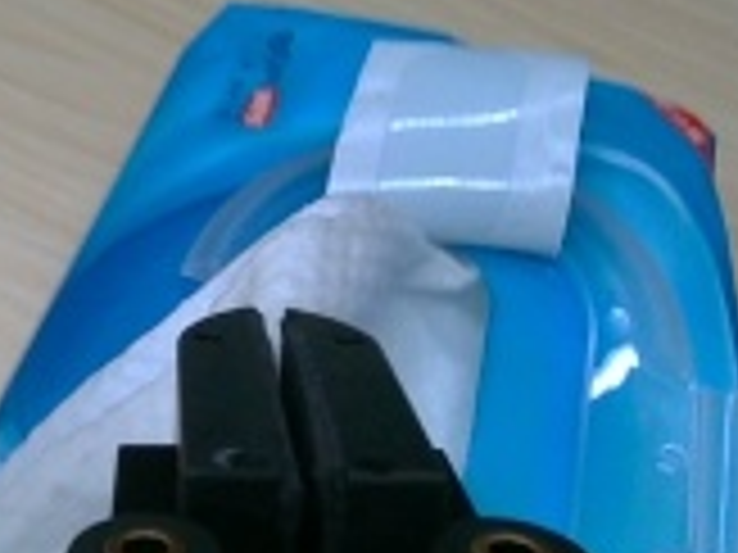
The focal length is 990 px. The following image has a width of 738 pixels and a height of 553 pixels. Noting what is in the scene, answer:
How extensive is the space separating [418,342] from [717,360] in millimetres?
51

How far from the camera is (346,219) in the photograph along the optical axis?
126mm

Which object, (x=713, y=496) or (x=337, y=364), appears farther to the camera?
(x=713, y=496)

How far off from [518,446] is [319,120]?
7.0cm

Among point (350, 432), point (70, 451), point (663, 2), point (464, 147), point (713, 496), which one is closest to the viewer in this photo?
point (350, 432)

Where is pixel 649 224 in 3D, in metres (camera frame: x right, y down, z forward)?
(0.045, -0.008, 0.175)

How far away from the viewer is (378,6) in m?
0.343

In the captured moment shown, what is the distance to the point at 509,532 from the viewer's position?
7.3 cm

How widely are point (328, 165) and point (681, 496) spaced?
0.246 feet

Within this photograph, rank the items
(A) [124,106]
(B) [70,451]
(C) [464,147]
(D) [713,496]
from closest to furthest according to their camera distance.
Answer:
1. (B) [70,451]
2. (D) [713,496]
3. (C) [464,147]
4. (A) [124,106]

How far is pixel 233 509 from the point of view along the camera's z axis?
74 millimetres

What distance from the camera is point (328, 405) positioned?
8.4 cm

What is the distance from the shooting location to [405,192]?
16.4cm

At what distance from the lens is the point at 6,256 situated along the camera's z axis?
0.237m

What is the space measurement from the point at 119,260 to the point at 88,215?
95mm

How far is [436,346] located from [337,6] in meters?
0.222

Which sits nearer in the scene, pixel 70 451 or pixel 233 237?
pixel 70 451

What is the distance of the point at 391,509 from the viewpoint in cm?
7.3

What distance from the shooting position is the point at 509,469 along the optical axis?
14.7 cm

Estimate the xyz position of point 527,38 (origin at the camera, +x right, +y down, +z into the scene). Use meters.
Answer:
(0.049, -0.078, 0.343)

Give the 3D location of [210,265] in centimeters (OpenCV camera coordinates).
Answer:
(-2.6, -0.2, 15.7)

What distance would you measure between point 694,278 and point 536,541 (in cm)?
10.6

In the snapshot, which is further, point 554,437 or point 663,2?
point 663,2
